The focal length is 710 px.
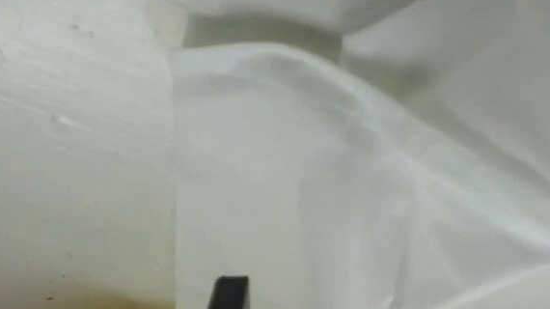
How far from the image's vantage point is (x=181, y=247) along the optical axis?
0.734 feet

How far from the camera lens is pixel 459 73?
0.18 metres

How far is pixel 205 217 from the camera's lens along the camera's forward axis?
21.7cm

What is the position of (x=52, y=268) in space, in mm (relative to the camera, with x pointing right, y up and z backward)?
(-72, -38, -233)

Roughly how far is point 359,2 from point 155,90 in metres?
0.06

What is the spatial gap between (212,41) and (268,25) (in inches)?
0.62

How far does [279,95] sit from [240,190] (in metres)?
0.03

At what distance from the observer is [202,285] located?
0.754 ft

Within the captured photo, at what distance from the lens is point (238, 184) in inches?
8.29

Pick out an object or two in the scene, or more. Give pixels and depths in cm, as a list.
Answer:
- napkin (276, 153): 20.4 cm

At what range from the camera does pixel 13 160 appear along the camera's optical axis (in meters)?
0.21

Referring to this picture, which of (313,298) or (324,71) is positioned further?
(313,298)

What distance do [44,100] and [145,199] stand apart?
0.04 metres

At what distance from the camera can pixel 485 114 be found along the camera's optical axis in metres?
0.18

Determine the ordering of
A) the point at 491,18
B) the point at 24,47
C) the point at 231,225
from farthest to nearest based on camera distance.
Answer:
the point at 231,225
the point at 24,47
the point at 491,18

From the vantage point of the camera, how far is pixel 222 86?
197mm

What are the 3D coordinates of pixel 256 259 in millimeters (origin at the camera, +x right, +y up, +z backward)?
(-6, -33, -223)

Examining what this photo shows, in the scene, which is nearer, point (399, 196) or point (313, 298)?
point (399, 196)
